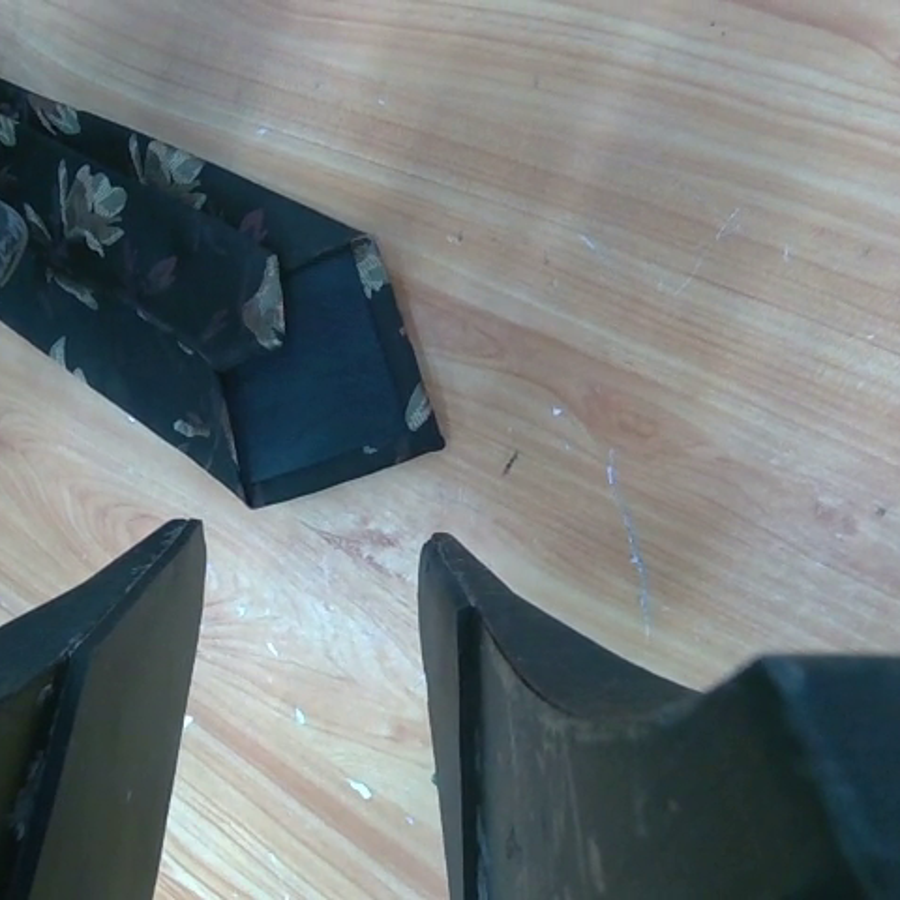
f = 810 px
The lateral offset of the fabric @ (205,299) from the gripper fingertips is 3 cm to the left.
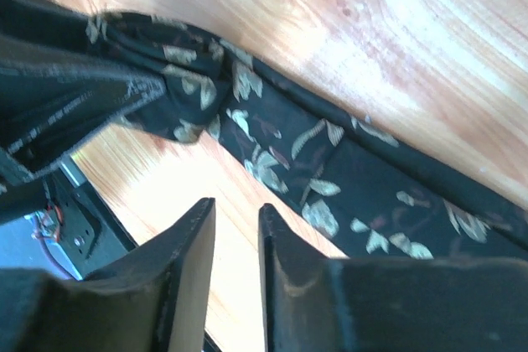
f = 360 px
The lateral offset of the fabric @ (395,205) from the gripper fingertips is 7 cm to the right.
